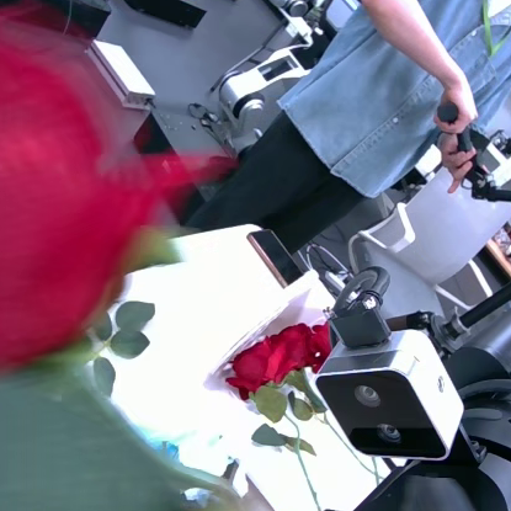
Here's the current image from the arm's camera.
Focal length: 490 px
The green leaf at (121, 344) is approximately 0.032 m in width.
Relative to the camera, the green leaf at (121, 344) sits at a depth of 0.579 m.
